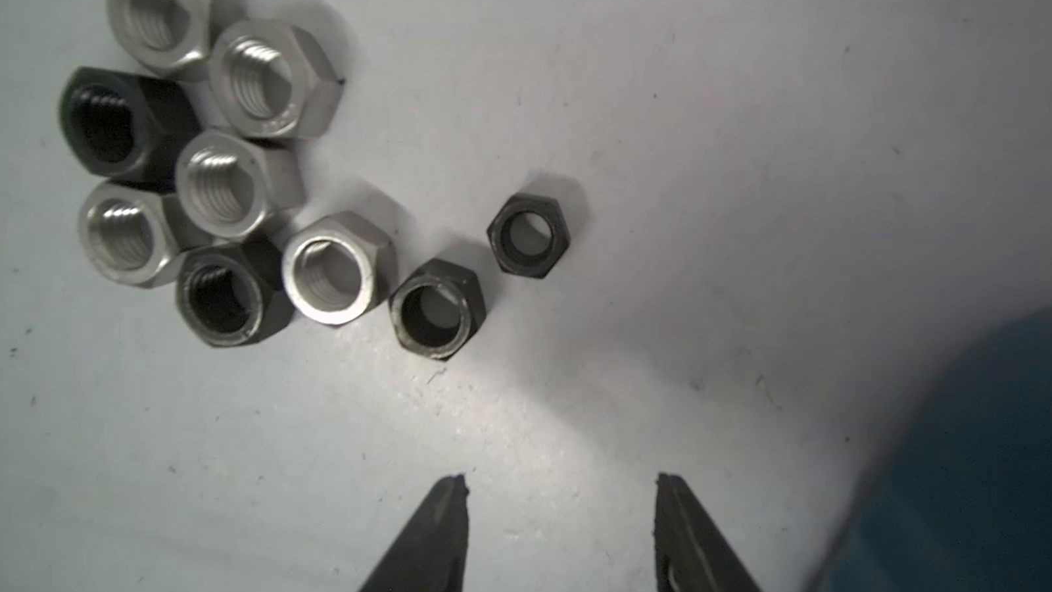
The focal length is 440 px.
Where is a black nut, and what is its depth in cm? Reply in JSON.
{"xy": [127, 116], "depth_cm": 11.1}
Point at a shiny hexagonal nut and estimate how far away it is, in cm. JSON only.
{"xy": [276, 86], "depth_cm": 10.9}
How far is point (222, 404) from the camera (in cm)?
12.6
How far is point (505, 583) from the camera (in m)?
0.13
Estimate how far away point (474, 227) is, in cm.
11.3
